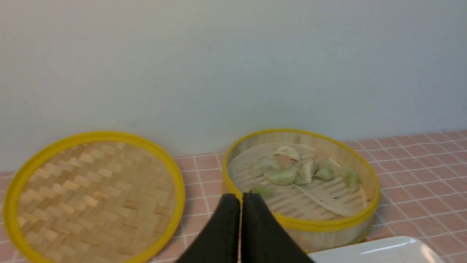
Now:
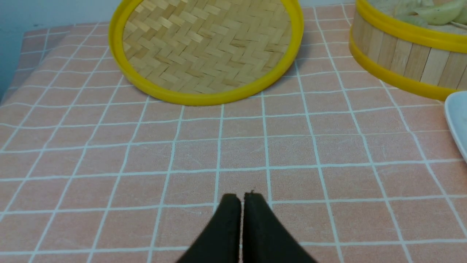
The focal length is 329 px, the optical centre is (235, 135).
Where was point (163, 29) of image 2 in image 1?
[58, 196]
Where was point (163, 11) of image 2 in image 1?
[58, 177]
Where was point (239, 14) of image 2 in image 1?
[131, 176]
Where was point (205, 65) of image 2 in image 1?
[100, 232]
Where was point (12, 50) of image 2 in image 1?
out of view
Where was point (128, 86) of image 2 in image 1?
[24, 261]
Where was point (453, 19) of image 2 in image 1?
[292, 182]
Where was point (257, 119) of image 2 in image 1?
out of view
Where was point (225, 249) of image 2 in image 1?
on the gripper
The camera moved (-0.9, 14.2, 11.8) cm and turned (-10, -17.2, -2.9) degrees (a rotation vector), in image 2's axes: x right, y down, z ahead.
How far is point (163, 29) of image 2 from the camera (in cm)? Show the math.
In image 1: (58, 196)
Lens distortion: small
Without the rotation = (58, 196) rotated by (10, 17.2, 2.9) degrees = (171, 129)
Shift in y = 129 − 29 = 100 px
Pixels from centre = 129 − 135 = -6 px
Depth = (focal length × move down − pixels from centre × move ahead) / shift = (329 × 14.2 − (-6) × 11.8) / 100 = (4671.8 − (-70.8)) / 100 = 4742.6 / 100 = 47.4 cm
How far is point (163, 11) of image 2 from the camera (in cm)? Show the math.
In image 1: (58, 177)
Lens distortion: small
Without the rotation = (58, 177) rotated by (10, 17.2, 2.9) degrees = (171, 112)
Shift in y = 112 − 11 = 101 px
Pixels from centre = 112 − 135 = -23 px
Depth = (focal length × move down − pixels from centre × move ahead) / shift = (329 × 14.2 − (-23) × 11.8) / 101 = (4671.8 − (-271.4)) / 101 = 4943.2 / 101 = 48.9 cm
